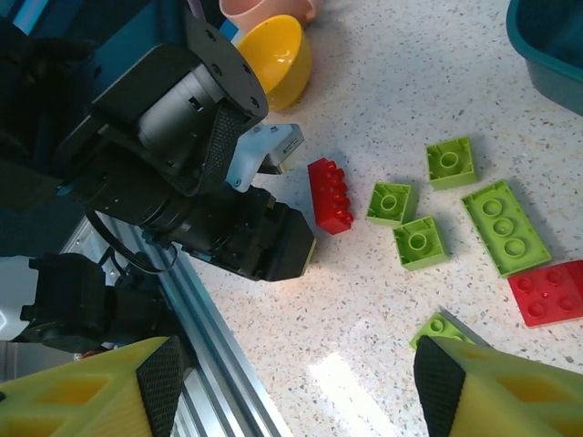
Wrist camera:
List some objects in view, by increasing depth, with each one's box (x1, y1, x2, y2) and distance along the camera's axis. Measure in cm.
red toy block: [508, 260, 583, 327], 20.9 cm
small green toy block: [462, 180, 551, 278], 23.8 cm
teal plastic bin: [506, 0, 583, 116], 25.9 cm
small green toy block: [394, 216, 448, 271], 26.7 cm
small green toy block: [426, 137, 478, 190], 27.6 cm
small green toy block: [366, 182, 418, 227], 29.4 cm
red toy block: [308, 158, 353, 235], 30.6 cm
yellow bowl: [238, 15, 312, 111], 42.1 cm

